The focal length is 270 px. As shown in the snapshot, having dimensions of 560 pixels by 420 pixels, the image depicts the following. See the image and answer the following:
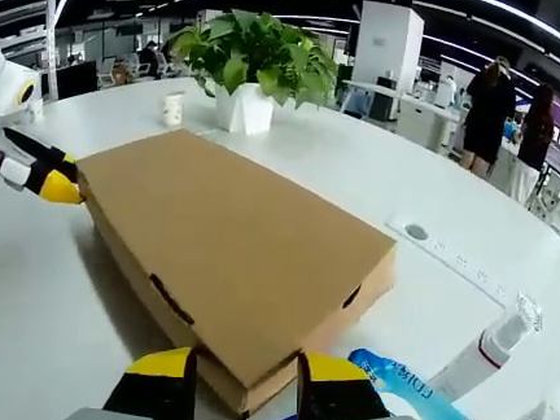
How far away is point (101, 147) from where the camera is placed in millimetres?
498

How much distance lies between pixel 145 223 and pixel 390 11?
5840 millimetres

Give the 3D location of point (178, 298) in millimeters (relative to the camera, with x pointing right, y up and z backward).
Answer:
(-49, -43, -121)

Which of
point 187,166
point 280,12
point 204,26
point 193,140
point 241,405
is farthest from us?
point 280,12

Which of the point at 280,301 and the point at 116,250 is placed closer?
the point at 280,301

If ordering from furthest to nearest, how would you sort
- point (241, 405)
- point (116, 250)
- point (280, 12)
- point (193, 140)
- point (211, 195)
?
point (280, 12), point (193, 140), point (211, 195), point (116, 250), point (241, 405)

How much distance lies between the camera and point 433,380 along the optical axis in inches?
7.31

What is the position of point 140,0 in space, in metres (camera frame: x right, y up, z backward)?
(-2.971, 4.931, -4.315)

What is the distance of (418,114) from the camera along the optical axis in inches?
103.78

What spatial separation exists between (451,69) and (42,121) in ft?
22.195

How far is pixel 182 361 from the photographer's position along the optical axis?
87 millimetres

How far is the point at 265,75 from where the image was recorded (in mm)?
495

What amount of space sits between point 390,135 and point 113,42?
21.368 ft

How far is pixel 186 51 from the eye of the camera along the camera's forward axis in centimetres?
51.9

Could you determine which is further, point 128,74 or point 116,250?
point 128,74

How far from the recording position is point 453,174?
2.259 ft

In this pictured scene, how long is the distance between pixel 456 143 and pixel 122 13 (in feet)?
22.305

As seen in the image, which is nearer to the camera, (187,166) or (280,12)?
(187,166)

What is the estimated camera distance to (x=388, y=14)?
3.992 metres

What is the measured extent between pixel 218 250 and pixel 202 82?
53.1cm

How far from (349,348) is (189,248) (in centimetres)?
16.3

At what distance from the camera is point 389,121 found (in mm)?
4409

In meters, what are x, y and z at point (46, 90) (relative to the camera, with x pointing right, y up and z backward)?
(-1.861, 1.039, -1.465)
